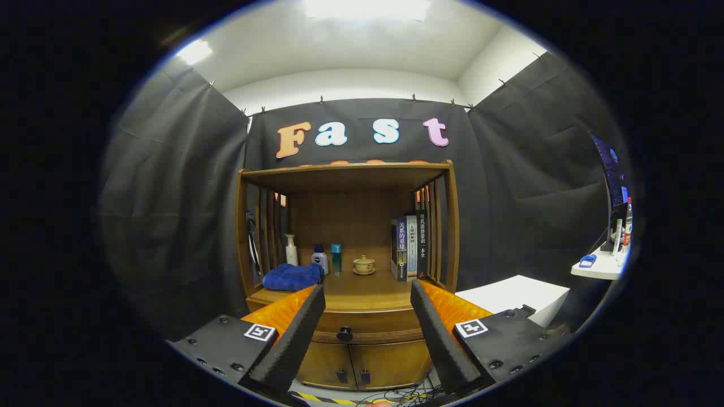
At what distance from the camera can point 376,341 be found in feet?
1.183

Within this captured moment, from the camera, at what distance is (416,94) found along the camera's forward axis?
159.4cm

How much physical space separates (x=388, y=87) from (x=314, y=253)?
2.043m

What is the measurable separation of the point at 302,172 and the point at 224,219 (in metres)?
1.025

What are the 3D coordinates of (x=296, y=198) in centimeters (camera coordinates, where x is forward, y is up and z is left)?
(80.0, 6.7, 31.5)

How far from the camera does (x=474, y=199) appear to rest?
1290 mm

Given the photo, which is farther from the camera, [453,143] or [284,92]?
[284,92]

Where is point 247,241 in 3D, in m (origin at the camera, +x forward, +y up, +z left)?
(0.439, -0.098, 0.334)

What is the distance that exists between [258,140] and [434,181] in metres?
1.628

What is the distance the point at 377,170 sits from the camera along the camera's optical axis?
0.473m

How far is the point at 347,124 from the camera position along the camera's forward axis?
140.2 centimetres

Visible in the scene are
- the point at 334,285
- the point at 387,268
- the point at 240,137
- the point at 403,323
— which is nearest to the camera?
the point at 403,323

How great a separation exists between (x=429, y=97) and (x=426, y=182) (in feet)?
5.649

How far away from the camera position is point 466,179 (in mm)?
1317

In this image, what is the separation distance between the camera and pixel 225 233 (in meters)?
1.011

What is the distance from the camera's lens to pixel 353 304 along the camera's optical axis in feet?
1.384

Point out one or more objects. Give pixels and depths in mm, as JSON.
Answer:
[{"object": "drawer", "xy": [362, 326], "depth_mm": 380}, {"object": "desk", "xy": [362, 291], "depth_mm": 519}]

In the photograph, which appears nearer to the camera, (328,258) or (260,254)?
(260,254)
